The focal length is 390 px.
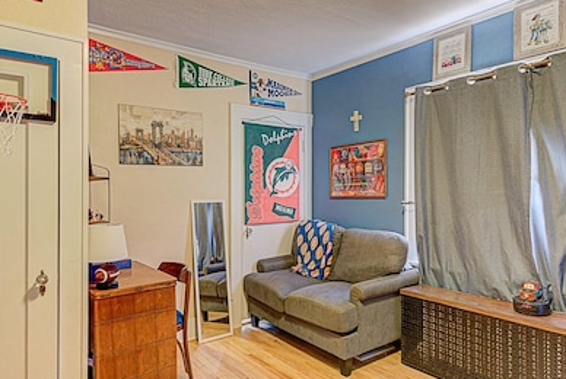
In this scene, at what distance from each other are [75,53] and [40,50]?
157 mm

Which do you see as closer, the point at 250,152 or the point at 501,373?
the point at 501,373

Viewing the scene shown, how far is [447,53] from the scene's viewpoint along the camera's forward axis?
3.15 m

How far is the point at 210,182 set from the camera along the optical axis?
370 cm

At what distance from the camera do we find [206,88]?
11.9 feet

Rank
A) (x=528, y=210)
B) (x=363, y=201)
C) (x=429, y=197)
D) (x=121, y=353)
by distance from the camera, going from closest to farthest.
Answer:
1. (x=121, y=353)
2. (x=528, y=210)
3. (x=429, y=197)
4. (x=363, y=201)

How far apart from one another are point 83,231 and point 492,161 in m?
2.67

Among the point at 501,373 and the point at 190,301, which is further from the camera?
the point at 190,301

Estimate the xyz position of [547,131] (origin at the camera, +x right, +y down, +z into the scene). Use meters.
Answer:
(1.68, -0.37, 2.56)

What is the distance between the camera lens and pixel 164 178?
11.2 feet

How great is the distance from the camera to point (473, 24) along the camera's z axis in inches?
118

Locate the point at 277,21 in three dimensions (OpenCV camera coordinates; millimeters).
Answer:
(-46, -1284, 2976)

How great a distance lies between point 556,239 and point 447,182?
2.67 feet

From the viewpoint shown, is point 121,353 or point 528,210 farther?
point 528,210

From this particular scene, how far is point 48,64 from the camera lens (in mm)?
1861

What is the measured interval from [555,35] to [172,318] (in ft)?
9.85

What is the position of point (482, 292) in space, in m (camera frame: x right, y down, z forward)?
(1.42, 0.74, 2.87)

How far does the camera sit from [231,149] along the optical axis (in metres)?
3.81

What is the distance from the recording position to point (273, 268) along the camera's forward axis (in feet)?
13.0

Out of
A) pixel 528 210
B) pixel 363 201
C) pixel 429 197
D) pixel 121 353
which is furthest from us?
pixel 363 201

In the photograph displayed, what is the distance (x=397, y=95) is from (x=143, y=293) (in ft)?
8.84

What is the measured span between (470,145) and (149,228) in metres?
2.64

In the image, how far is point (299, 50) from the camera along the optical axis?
11.9ft
